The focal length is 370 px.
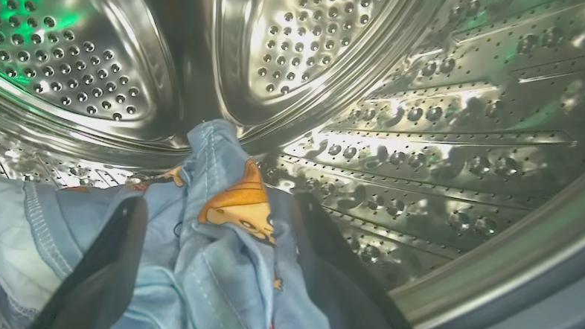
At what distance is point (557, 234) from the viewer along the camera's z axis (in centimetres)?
14.0

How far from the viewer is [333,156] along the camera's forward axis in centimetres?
33.6

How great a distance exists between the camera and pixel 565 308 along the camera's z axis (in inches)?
5.18

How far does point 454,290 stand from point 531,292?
25 millimetres

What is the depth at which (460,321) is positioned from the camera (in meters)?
0.148

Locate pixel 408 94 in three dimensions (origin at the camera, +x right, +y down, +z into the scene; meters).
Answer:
(0.095, -0.058, 0.316)

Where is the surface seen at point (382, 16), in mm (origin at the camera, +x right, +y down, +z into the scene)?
(77, -128, 323)

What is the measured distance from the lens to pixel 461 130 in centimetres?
27.7

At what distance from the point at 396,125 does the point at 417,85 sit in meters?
0.037

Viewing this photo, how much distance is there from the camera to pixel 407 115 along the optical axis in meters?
0.310

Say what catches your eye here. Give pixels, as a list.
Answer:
- light blue printed clothes (213, 266)

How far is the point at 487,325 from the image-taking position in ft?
0.473

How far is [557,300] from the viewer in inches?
5.26

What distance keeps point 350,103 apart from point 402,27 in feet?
0.254

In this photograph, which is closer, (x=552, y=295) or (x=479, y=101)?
(x=552, y=295)

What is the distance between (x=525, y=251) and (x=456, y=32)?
0.676 ft
